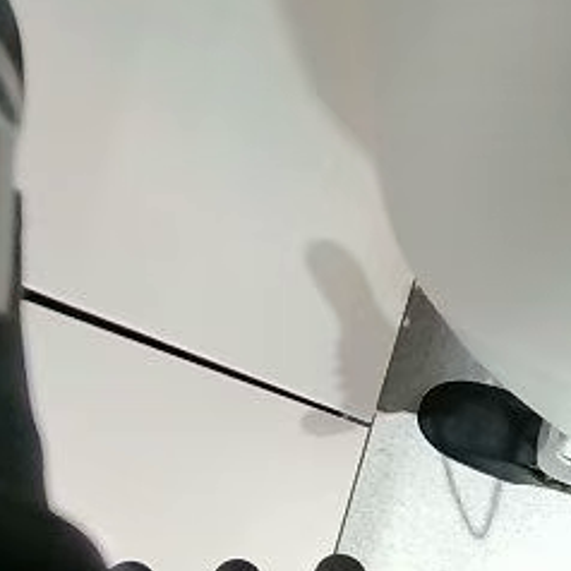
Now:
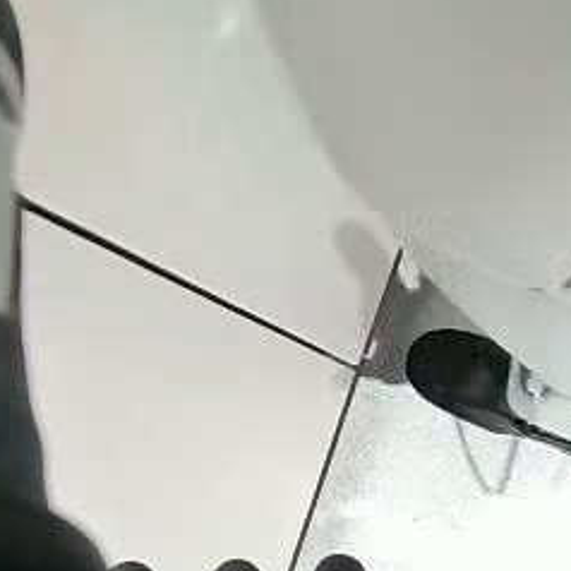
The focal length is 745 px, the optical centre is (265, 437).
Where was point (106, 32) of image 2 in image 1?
[125, 124]
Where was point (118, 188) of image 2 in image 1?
[139, 274]
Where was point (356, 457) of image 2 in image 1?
[372, 513]
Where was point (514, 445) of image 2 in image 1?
[534, 494]
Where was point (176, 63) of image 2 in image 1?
[192, 147]
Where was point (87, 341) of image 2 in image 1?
[110, 430]
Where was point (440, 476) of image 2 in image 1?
[459, 529]
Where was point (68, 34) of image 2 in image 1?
[88, 130]
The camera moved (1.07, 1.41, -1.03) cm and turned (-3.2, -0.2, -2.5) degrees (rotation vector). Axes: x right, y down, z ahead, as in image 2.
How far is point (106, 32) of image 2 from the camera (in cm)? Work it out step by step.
Same point in image 1: (125, 124)
Lens distortion: too large to triangulate
Depth by eye ~ 21.3 cm
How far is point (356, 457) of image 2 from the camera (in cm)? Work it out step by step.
Same point in image 1: (372, 513)
Lens distortion: small
Corrected for the turn = (372, 513) rotated by (3.2, 0.2, 2.5) degrees = (372, 476)
Parallax in y = 476 - 457 = 19 px
Pixels from centre = 476 - 437 = 39 px
Depth = (focal length * move down - pixels from centre * move ahead) / parallax = (745 * 1.41 - 39 * (-1.03)) / 19 = (1050.45 - (-40.17)) / 19 = 1090.62 / 19 = 57.4 cm
